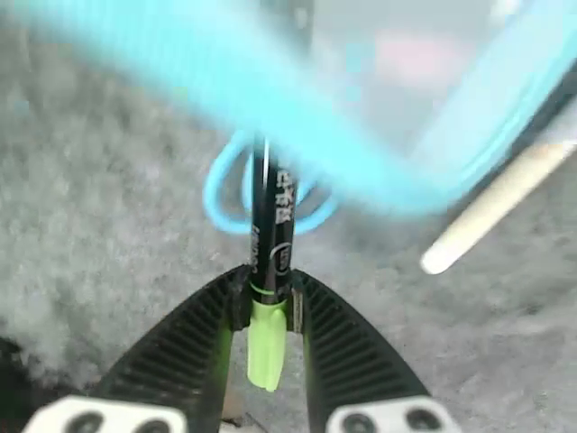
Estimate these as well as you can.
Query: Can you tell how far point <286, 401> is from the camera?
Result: About 23.1 cm.
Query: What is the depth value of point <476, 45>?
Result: Around 13.0 cm.
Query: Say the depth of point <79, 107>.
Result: Somewhere near 15.3 cm.
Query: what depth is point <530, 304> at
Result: About 19.1 cm from the camera.
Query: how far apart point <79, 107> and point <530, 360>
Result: Roughly 24.0 cm in a straight line.
